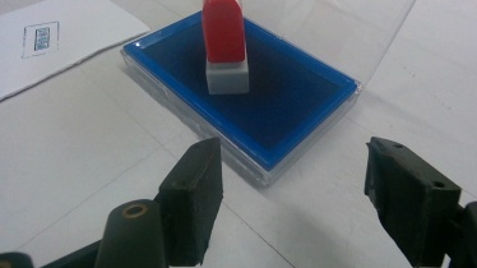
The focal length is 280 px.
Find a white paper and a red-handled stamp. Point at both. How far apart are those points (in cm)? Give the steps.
White paper: at (51, 41), depth ≈ 20.8 cm
Red-handled stamp: at (225, 38), depth ≈ 14.3 cm
Difference across the image ≈ 14.4 cm
Depth difference = 20.8 - 14.3 = 6.5 cm
Total distance = √(difference across the image² + depth difference²) = √(14.4² + 6.5²) = 15.8 cm
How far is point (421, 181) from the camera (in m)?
0.07
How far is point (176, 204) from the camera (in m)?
0.07
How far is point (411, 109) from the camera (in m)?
0.18
